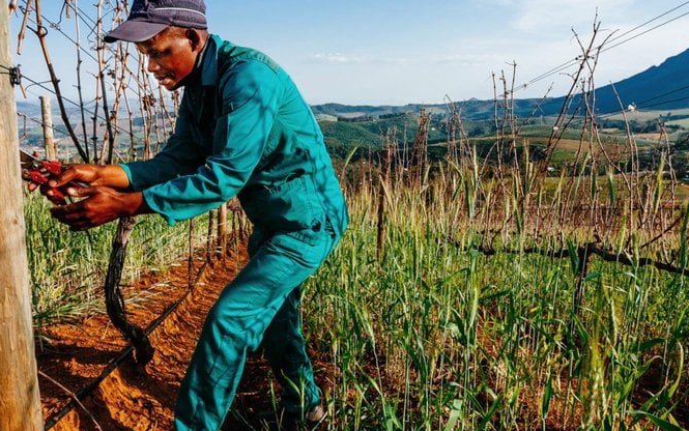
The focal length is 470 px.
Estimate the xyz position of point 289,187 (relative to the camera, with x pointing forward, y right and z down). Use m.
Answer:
(1.94, -0.23, -0.12)

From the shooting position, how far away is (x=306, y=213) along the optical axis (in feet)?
6.43

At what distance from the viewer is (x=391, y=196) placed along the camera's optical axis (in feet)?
9.15

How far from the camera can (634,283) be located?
1.53 metres

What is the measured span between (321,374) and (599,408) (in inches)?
67.7

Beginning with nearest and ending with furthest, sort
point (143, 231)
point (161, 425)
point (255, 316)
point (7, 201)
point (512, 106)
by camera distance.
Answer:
point (7, 201) < point (255, 316) < point (161, 425) < point (512, 106) < point (143, 231)

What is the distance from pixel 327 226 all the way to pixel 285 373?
785 mm

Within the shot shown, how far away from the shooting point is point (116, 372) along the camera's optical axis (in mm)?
2555

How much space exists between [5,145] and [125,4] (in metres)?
3.26

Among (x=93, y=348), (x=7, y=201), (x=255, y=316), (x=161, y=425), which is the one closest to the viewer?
(x=7, y=201)

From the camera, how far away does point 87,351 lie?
9.14 feet

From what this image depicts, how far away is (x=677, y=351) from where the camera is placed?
8.70ft

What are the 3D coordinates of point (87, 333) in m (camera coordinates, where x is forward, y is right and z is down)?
(3.07, -1.70, 0.78)

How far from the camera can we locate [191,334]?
3586mm

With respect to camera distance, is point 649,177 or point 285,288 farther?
point 649,177

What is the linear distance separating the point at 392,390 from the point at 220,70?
186cm

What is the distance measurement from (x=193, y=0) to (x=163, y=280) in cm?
326

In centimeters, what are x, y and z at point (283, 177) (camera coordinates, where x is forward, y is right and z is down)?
(194, -25, -16)

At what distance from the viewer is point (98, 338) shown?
3.03m

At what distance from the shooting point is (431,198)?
8.29 ft

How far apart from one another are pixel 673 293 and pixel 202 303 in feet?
11.6

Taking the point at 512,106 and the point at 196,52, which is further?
the point at 512,106

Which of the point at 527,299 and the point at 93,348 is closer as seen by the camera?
the point at 527,299
